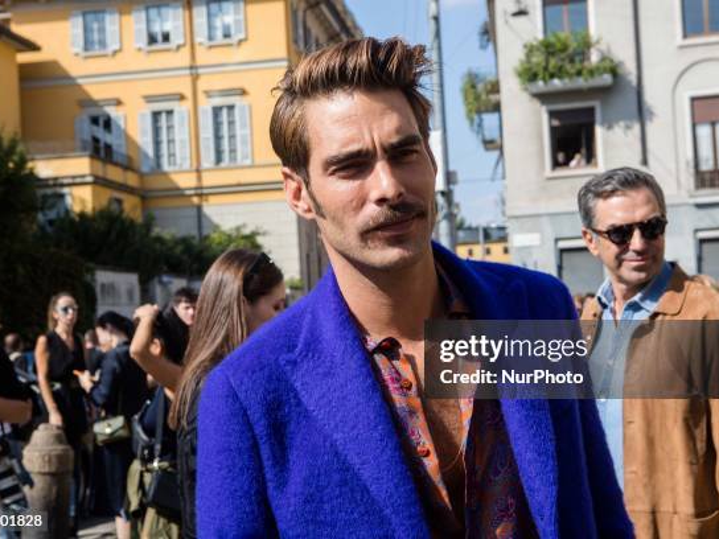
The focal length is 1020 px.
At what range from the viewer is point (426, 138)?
2.09 metres

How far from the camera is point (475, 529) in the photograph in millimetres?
1883

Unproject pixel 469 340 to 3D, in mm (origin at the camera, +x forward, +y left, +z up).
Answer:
(2006, -218, -139)

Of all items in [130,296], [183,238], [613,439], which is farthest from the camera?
[183,238]

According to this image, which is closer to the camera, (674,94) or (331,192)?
(331,192)

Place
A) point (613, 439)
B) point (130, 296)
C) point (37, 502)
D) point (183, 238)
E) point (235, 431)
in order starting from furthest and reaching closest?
point (183, 238)
point (130, 296)
point (37, 502)
point (613, 439)
point (235, 431)

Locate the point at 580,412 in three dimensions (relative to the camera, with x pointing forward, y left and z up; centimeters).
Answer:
(204, -44, -29)

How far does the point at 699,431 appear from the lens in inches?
116

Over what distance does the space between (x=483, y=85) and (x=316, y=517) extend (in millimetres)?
33285

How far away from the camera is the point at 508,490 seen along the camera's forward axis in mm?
1907

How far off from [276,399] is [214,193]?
44.0 m

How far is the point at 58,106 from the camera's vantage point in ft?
150

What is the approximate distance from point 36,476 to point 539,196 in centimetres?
2342

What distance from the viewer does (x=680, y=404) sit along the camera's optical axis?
291 centimetres

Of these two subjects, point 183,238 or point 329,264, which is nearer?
point 329,264

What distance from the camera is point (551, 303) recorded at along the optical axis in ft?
6.74

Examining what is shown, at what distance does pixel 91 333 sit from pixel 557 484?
41.4ft

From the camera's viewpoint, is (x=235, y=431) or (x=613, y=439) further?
(x=613, y=439)

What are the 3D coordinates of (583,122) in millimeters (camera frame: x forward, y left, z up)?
(29066, -6395, 4207)

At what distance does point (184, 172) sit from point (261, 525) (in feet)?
145

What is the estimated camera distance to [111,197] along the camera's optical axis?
134ft

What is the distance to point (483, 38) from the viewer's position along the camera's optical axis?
35.4m

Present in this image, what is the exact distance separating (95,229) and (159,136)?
44.5 ft
